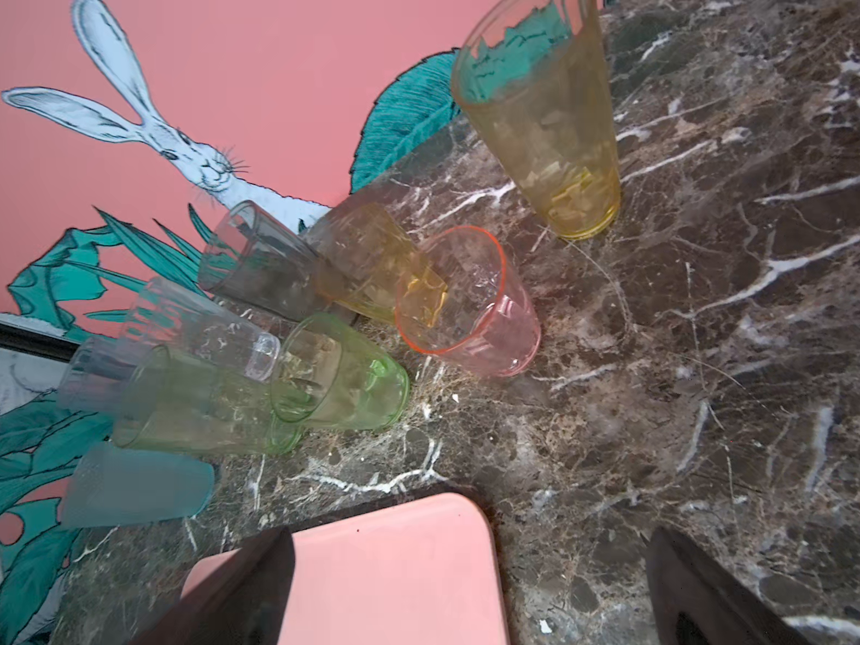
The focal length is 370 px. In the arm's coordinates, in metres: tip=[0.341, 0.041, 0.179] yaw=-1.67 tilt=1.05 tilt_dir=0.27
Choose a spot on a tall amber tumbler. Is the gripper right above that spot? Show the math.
Tall amber tumbler: at (548, 131)
Going straight down, the gripper lands at: (610, 544)
Error right in the picture ≈ 0.026 m, ignoring height (the point only appears left of the landing spot because of the viewpoint)
Error up in the picture ≈ 0.197 m
Picture right, in the arm's axes = (cos(yaw), sin(yaw)) = (cos(-1.67), sin(-1.67)) = (-0.099, -0.995)
Picture up, in the arm's axes = (-sin(yaw), cos(yaw)) = (0.995, -0.099)
Move = error right * picture right + error up * picture up = 0.026 * (-0.099, -0.995) + 0.197 * (0.995, -0.099) = (0.193, -0.045) m
Goal = tip + move = (0.341, 0.041) + (0.193, -0.045) = (0.534, -0.004) m
Distance to move = sqrt(0.193^2 + (-0.045)^2) = 0.198 m
Lined up (within 0.02 m)? 0.198 >= 0.02, so no
